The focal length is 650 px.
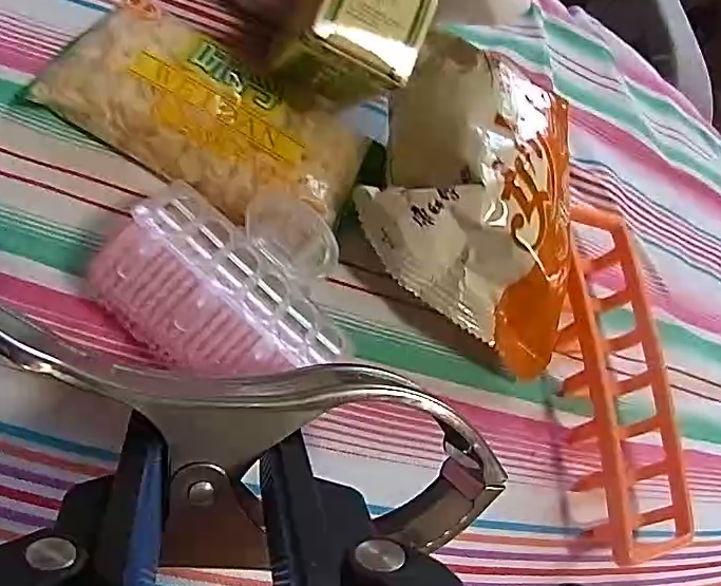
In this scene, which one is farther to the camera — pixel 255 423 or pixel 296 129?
pixel 296 129

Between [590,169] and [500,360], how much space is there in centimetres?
13.7

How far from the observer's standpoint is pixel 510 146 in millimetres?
196

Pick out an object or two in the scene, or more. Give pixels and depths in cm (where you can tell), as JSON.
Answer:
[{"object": "snack bag", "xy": [203, 121], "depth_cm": 18.5}, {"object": "green box", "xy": [361, 26], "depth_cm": 17.0}, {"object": "pink brush", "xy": [203, 301], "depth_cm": 15.3}, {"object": "orange rack", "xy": [625, 428]}]

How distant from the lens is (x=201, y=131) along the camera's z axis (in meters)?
0.184

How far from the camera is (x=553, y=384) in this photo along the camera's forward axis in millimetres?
241

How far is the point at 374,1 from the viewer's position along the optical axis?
17.0cm

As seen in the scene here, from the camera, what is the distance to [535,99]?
0.210m

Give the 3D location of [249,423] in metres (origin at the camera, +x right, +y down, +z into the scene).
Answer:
(-0.018, 0.022, 0.108)

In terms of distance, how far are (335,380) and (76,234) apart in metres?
0.093

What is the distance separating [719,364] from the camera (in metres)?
0.321

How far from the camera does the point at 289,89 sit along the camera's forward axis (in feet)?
0.671

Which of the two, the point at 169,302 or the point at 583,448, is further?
the point at 583,448

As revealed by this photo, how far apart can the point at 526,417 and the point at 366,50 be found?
137mm

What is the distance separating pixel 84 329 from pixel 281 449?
0.078m

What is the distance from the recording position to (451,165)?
0.624 ft

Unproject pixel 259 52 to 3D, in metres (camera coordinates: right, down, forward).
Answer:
(-0.035, -0.089, 0.229)

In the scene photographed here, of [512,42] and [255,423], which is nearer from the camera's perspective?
[255,423]
